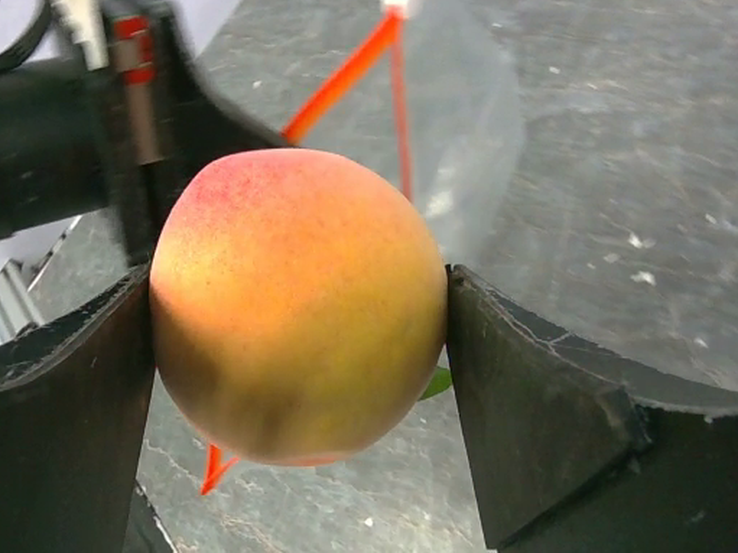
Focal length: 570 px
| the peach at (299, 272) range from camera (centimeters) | 11.2 |
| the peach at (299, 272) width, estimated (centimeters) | 6.5 |
